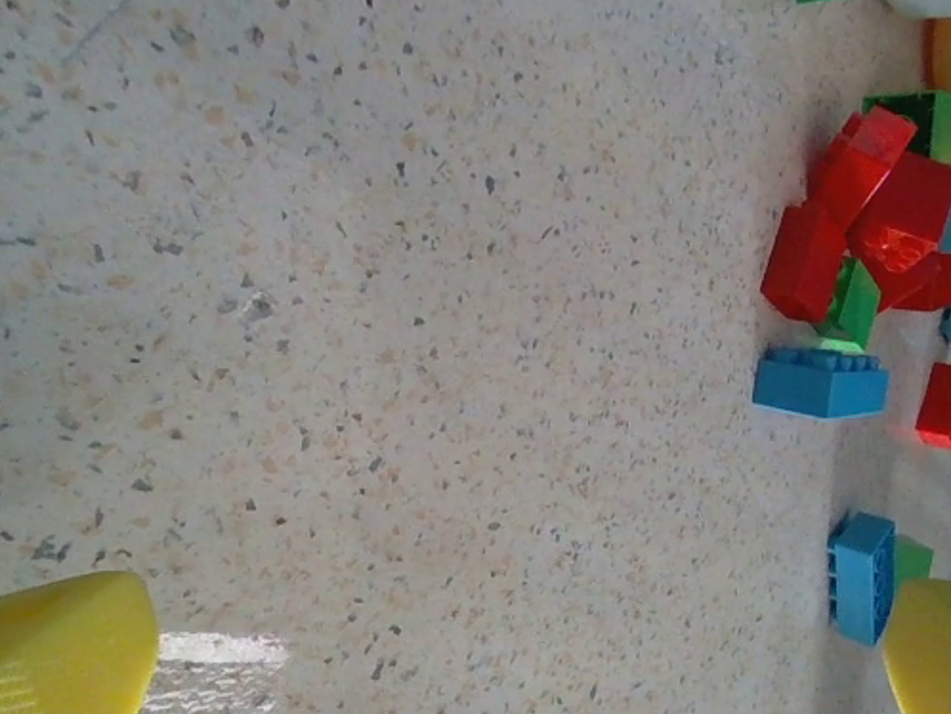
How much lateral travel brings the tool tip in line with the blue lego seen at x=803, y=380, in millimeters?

Right 111 millimeters.

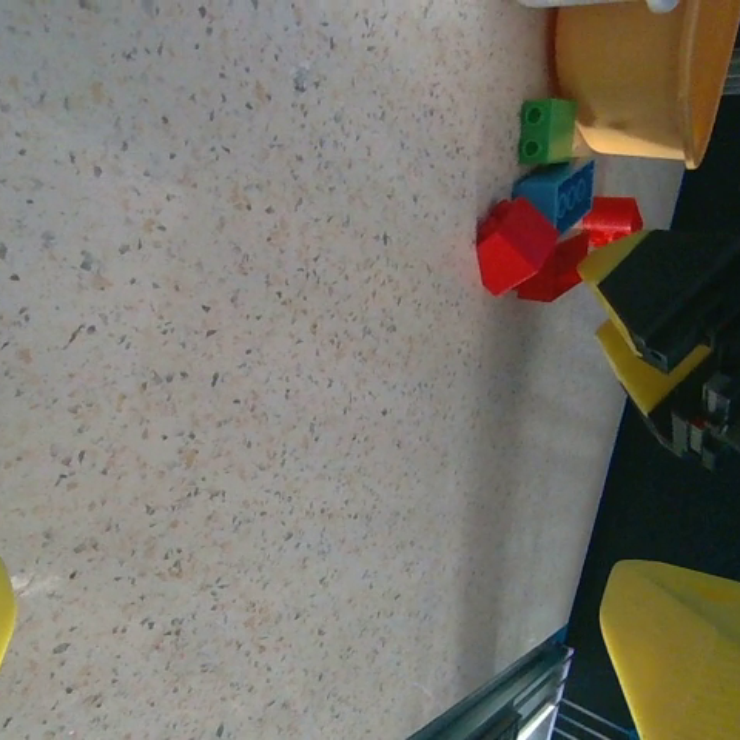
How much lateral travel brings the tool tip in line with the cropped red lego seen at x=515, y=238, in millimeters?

Right 99 millimeters.

